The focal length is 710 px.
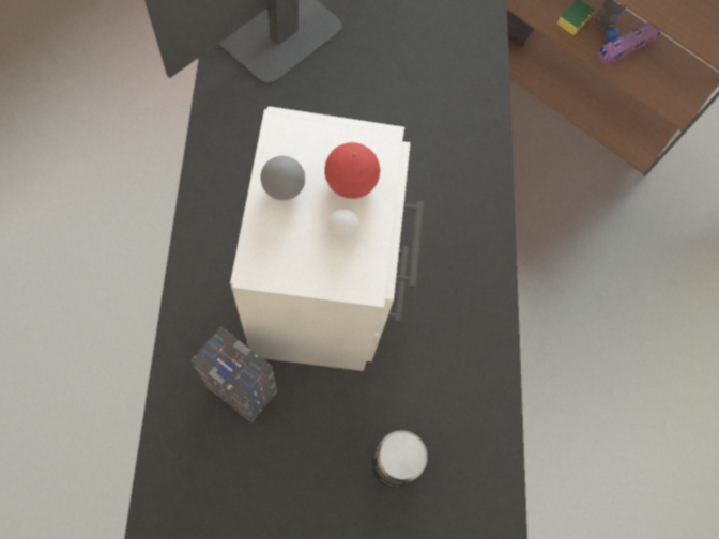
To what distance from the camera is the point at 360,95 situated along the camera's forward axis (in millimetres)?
1397

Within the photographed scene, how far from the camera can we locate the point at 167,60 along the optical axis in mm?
1230

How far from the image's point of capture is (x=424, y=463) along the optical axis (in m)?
1.044

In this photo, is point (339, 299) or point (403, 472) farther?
point (403, 472)

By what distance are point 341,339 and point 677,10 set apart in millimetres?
1446

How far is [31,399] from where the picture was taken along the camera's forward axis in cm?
189.7

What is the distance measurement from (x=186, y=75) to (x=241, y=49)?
0.956m

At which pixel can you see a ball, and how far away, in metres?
[282, 178], 0.875 metres

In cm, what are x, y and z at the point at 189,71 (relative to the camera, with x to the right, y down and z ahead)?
(-53.5, -62.8, 229.4)

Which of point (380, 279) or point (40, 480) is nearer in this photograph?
point (380, 279)

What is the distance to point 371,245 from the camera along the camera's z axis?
0.909m

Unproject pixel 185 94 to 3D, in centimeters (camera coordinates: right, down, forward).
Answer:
(-54.1, -54.6, 226.1)

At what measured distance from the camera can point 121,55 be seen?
2.296 metres

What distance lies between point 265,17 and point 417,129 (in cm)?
38.3

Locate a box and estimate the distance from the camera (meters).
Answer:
(235, 373), 1.001 meters

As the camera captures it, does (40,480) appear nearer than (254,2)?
No

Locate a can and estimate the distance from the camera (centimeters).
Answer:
[399, 459], 104.3 centimeters

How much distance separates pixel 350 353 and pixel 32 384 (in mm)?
1173

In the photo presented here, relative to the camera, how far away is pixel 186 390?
3.834 ft

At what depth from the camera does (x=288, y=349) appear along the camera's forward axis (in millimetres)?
1121
